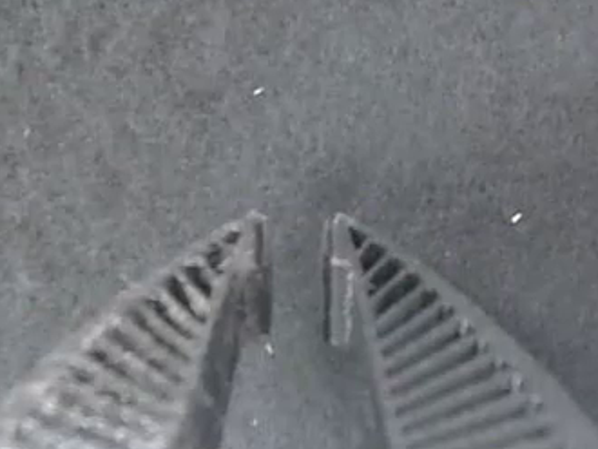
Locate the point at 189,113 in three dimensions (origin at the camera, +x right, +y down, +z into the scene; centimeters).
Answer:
(-2.0, -2.1, 15.1)

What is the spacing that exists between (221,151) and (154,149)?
1.3 centimetres

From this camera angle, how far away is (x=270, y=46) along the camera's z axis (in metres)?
0.148

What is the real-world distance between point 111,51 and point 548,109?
80mm

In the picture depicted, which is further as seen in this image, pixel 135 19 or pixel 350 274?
pixel 135 19

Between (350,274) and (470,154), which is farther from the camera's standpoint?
(470,154)

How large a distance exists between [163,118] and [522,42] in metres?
0.067

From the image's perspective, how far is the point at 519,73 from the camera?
0.469 feet

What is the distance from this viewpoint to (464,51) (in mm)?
144

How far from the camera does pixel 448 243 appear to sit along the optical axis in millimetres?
147

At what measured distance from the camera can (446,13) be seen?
14.4 cm

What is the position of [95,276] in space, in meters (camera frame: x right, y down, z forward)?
(-0.037, 0.009, 0.155)

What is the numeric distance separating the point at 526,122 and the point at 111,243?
7.9 centimetres

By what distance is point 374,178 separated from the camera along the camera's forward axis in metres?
0.148

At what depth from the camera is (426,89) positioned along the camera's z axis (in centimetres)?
14.5

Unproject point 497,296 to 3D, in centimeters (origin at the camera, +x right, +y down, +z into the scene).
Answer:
(3.5, 1.3, 14.6)

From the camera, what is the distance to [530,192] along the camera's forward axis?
0.473 feet

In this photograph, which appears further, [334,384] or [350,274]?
[334,384]

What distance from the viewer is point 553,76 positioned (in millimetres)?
142
